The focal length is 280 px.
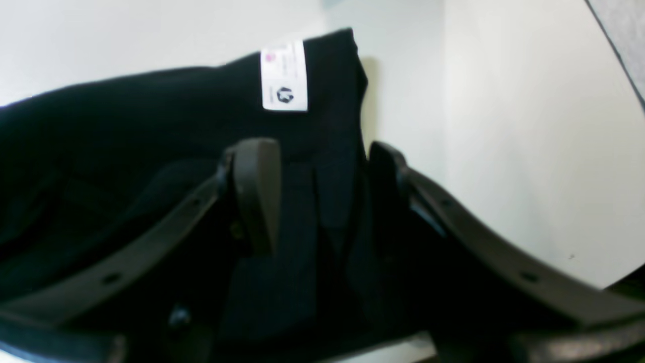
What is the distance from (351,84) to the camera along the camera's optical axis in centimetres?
21.5

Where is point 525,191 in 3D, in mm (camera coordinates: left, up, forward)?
(-165, -8, 224)

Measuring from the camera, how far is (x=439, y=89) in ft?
0.781

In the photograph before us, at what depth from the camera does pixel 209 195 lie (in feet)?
0.274

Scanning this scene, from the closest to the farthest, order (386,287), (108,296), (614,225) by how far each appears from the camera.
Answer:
(108,296) < (386,287) < (614,225)

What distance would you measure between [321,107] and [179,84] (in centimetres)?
10.2

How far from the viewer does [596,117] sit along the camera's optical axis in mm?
257

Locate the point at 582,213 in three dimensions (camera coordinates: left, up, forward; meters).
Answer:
(-0.215, -0.026, 0.226)

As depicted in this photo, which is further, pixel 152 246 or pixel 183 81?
pixel 183 81

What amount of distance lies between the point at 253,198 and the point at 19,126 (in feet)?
0.633

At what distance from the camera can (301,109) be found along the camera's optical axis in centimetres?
20.4

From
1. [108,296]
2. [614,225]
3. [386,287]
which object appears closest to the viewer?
[108,296]

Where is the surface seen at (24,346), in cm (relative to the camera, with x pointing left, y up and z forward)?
(4.5, -2.5, 4.0)

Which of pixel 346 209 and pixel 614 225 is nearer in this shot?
pixel 346 209

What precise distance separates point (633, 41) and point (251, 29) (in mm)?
410

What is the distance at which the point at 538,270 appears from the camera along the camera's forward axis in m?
0.055

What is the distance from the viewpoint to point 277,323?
158 millimetres

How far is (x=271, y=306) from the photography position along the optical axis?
0.529 ft

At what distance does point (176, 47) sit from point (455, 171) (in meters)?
0.240

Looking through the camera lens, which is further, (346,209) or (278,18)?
(278,18)

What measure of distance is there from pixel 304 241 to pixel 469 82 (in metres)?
0.203

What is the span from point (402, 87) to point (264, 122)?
0.121 metres

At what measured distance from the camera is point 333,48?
21.9cm
